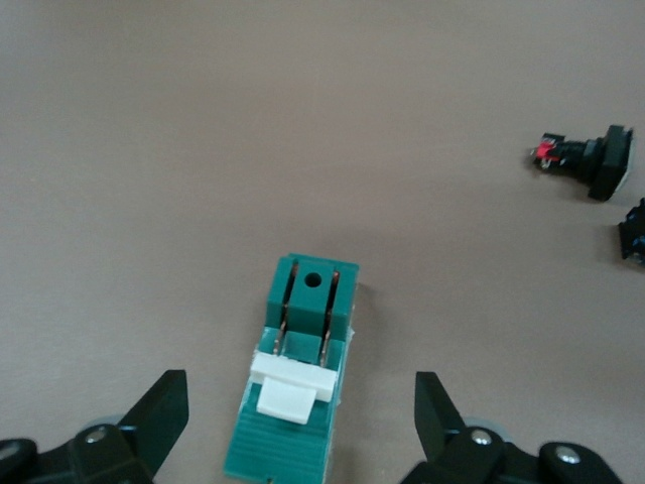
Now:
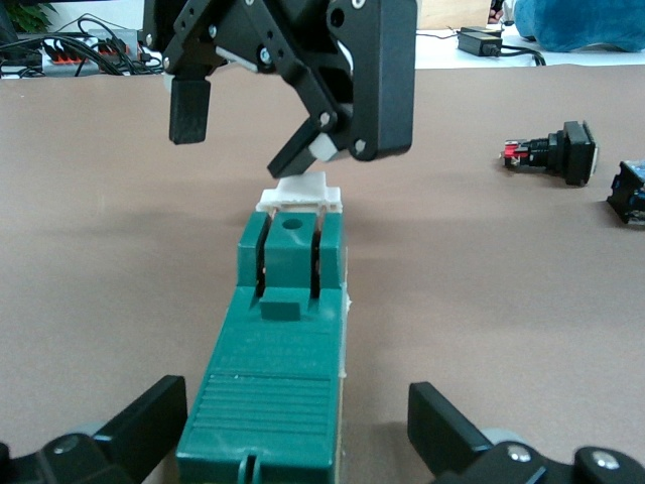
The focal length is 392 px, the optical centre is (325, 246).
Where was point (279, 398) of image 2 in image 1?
[290, 438]
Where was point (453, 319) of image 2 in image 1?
[435, 348]
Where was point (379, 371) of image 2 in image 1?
[367, 390]
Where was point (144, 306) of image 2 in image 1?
[190, 299]
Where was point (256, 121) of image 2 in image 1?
[292, 55]
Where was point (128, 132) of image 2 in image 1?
[161, 58]
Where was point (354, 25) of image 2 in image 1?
moved
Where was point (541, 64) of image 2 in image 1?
out of view
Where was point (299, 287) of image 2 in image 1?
[314, 335]
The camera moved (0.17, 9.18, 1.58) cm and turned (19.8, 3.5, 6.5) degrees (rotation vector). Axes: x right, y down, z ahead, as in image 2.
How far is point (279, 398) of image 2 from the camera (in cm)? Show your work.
Match in image 1: (290, 438)
Lens distortion: small
Without the rotation = (290, 438) rotated by (-19.8, -3.5, -6.5) degrees = (290, 658)
Disparity in y = 658 - 398 = 260 px
Pixels from centre = 658 - 246 = 412 px
Depth = (focal length * move down - pixels from centre * move ahead) / disparity = (392 * 9.18 - 412 * 1.58) / 260 = (3598.56 - 650.96) / 260 = 2947.6 / 260 = 11.3 cm
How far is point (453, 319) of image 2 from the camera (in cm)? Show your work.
Match in image 1: (435, 348)
Lens distortion: small
Without the rotation = (435, 348) rotated by (-19.8, -3.5, -6.5) degrees = (446, 495)
Disparity in y = 495 - 319 = 176 px
Pixels from centre = 495 - 246 = 249 px
Depth = (focal length * move down - pixels from centre * move ahead) / disparity = (392 * 9.18 - 249 * 1.58) / 176 = (3598.56 - 393.42) / 176 = 3205.14 / 176 = 18.2 cm
